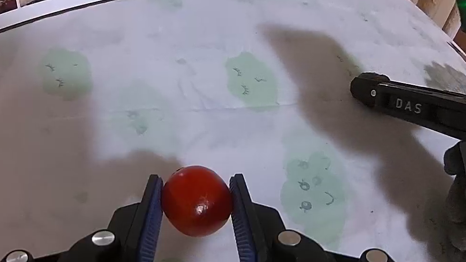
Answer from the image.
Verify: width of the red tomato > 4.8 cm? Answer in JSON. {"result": false}
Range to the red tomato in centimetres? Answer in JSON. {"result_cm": 10.5}
